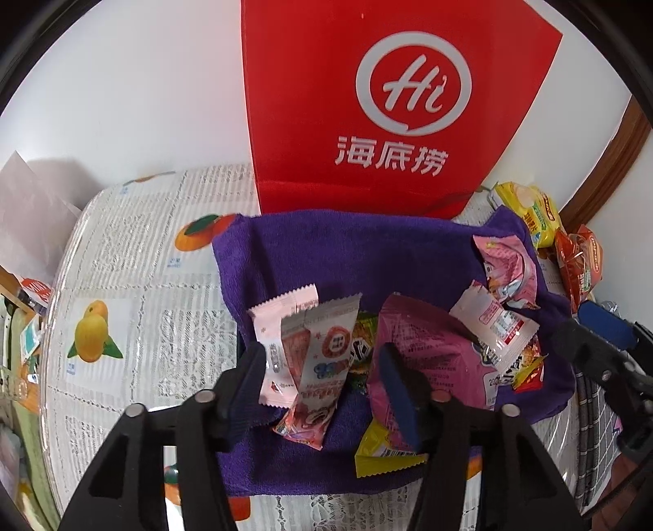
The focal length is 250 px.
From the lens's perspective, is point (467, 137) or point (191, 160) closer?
point (467, 137)

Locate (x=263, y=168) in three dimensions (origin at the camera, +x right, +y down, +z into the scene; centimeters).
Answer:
(-4.9, -9.5, 18.9)

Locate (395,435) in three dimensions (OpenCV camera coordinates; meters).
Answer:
(0.040, 0.083, 0.116)

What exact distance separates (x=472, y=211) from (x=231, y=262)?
317 millimetres

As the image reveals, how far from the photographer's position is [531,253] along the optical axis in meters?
0.23

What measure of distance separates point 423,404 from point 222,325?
0.550 feet

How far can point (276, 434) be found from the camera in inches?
5.87

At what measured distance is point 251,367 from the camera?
0.09 metres

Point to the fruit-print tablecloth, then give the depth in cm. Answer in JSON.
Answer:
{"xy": [123, 286], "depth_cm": 19.4}

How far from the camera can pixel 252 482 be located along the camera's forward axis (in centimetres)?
11.2

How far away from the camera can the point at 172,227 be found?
0.764ft

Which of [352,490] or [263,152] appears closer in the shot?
[352,490]

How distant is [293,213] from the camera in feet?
0.67

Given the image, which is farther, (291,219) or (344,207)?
(344,207)

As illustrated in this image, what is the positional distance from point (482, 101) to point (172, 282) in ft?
1.00

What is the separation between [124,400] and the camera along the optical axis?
0.485 ft

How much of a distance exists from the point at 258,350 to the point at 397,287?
154mm

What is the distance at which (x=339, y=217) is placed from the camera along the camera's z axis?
21.0 centimetres

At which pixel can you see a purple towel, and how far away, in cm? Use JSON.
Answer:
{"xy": [286, 262], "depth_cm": 20.9}
